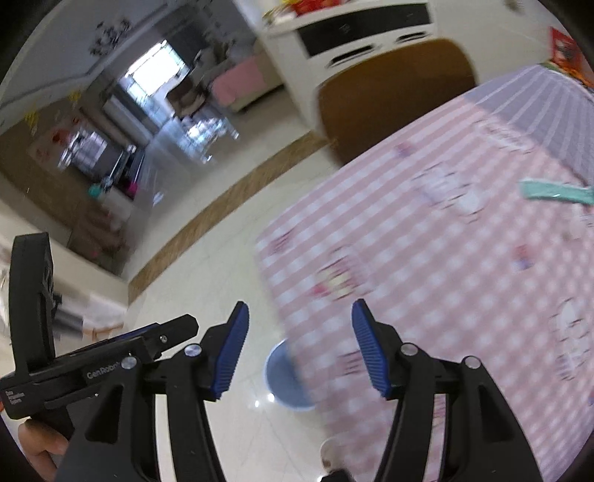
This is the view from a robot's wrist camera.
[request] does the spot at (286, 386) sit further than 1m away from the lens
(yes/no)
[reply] No.
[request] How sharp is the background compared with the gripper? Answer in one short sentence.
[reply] The background is blurrier than the gripper, which looks fairly sharp.
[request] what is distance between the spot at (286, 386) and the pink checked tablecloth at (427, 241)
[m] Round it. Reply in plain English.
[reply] They're about 0.69m apart.
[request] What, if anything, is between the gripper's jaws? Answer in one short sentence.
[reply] The gripper's jaws are open and holding nothing.
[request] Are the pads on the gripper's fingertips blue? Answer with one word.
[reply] Yes
